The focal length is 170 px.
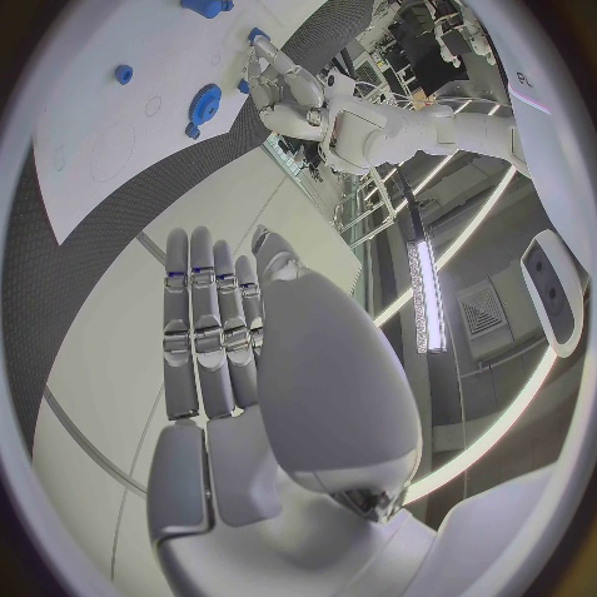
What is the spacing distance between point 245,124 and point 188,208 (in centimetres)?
93.5

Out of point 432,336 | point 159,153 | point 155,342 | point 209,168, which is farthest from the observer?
point 155,342

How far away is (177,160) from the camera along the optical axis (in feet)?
0.706

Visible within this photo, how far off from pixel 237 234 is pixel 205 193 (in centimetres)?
34.8

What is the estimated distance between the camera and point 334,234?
55.24 inches

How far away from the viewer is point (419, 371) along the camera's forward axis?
2.059 metres

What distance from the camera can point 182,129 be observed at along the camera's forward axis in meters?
0.165

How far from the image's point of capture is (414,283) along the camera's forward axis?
23.21 inches

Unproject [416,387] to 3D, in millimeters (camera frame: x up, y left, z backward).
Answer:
(-1047, -1744, -2035)

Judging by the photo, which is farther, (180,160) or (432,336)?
(432,336)

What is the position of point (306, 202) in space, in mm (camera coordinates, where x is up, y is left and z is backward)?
(625, -63, -1294)

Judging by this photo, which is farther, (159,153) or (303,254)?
(303,254)

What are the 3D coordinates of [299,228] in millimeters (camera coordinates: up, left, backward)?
(451, -11, -1321)

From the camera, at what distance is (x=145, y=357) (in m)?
0.804

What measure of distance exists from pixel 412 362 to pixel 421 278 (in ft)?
7.259

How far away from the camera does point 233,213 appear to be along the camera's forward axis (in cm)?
112.9

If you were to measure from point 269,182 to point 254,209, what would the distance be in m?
0.219

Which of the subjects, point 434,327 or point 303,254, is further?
point 303,254

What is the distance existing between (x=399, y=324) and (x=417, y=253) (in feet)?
7.589

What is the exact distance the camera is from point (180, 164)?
0.236m

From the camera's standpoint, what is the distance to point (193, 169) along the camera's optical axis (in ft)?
0.963

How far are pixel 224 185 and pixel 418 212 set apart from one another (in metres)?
1.221

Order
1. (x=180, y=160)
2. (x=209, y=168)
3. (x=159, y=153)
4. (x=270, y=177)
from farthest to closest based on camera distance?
(x=270, y=177) > (x=209, y=168) > (x=180, y=160) > (x=159, y=153)
